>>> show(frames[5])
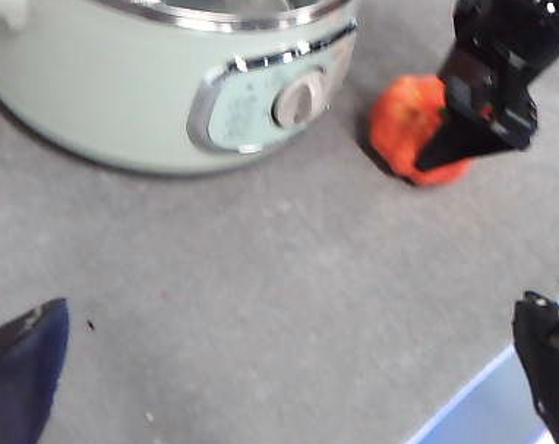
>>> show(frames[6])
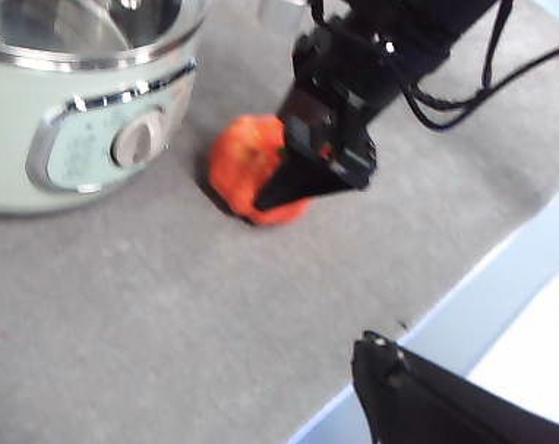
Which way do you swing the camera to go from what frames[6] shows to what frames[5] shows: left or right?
left
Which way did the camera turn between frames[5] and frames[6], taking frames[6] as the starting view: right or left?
left
